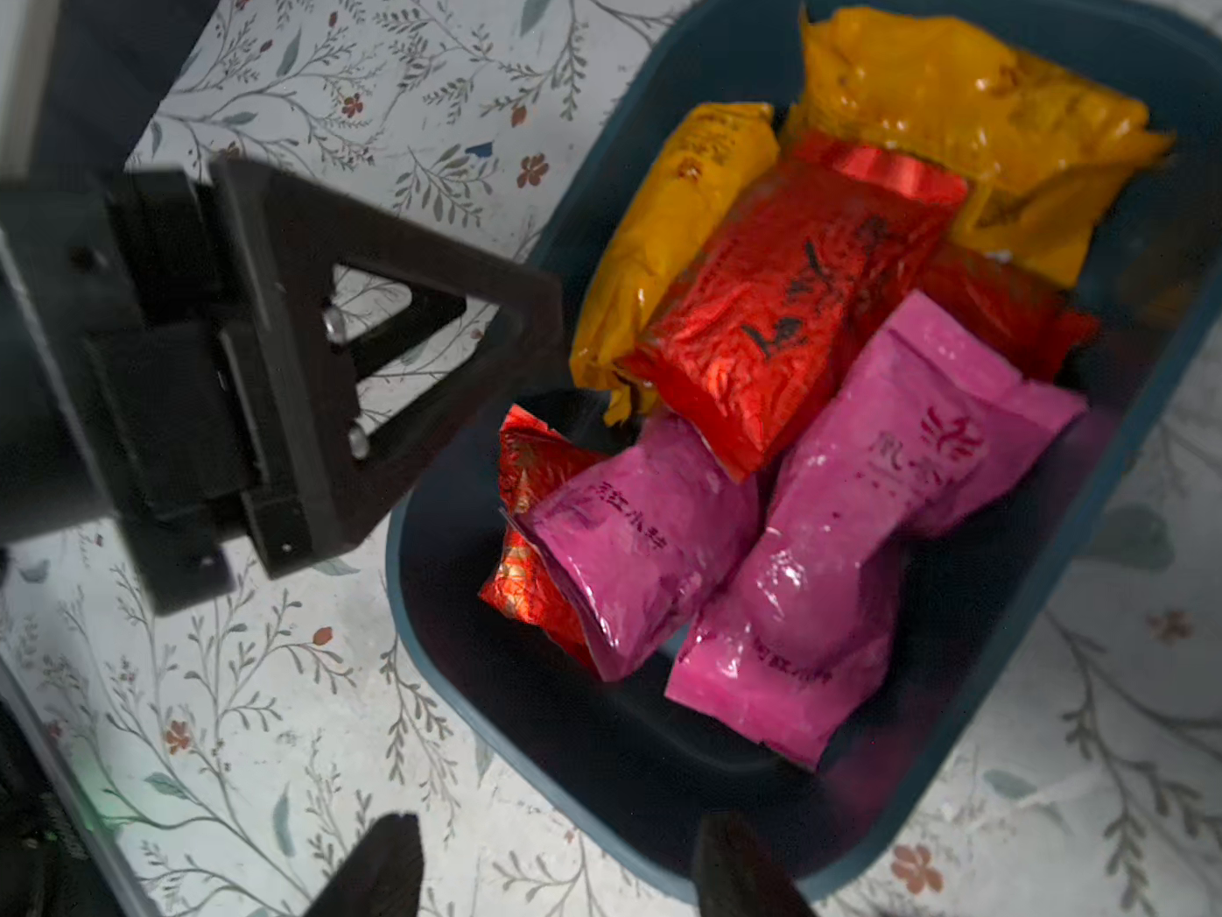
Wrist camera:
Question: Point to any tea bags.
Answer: (776, 322)

